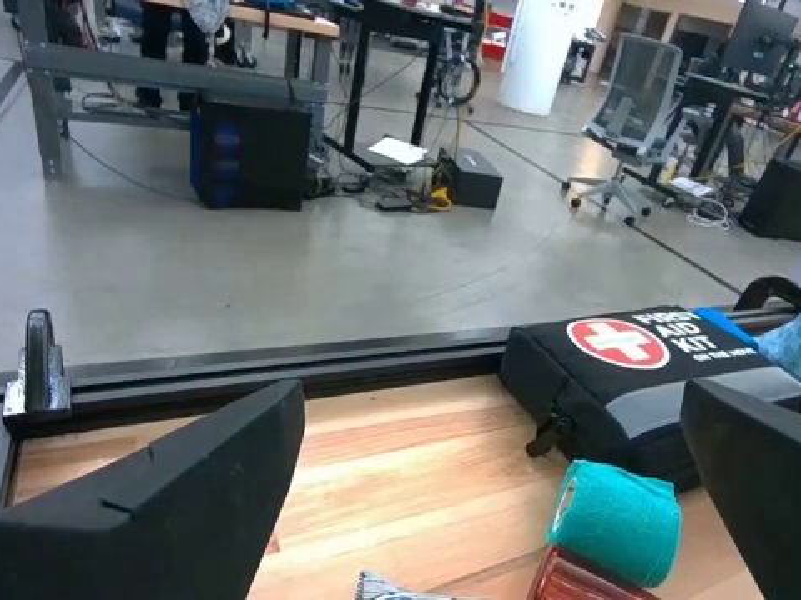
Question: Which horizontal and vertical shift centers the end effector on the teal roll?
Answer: 6.8 cm right, 12.7 cm down

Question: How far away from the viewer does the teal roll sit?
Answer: 25.1 cm

